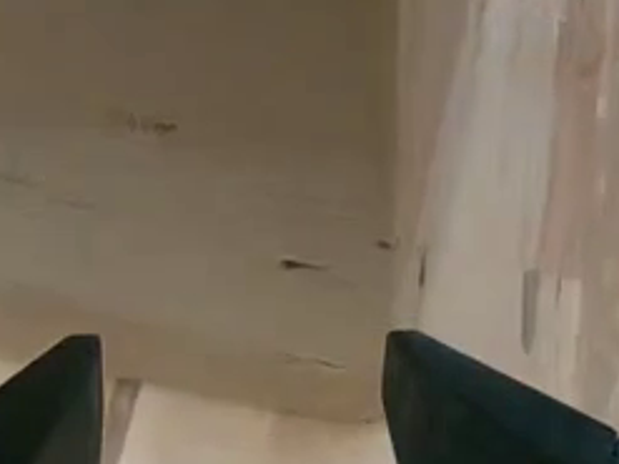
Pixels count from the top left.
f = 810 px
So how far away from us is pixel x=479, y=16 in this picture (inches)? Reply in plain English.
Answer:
From where the picture was taken, pixel x=479, y=16 is about 12.7 inches away.
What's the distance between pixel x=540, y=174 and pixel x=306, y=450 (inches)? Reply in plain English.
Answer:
Straight-line distance, pixel x=540, y=174 to pixel x=306, y=450: 4.9 inches.
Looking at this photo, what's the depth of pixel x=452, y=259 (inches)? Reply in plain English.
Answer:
The depth of pixel x=452, y=259 is 11.1 inches.
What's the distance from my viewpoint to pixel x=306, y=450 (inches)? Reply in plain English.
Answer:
The distance between the lens and pixel x=306, y=450 is 10.1 inches.
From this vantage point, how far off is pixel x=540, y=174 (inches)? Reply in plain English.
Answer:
Pixel x=540, y=174 sits 11.6 inches from the camera.
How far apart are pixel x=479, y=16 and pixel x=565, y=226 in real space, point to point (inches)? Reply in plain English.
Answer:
A straight line from pixel x=479, y=16 to pixel x=565, y=226 would be 3.6 inches long.
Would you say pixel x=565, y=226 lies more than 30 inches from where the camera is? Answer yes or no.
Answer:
no
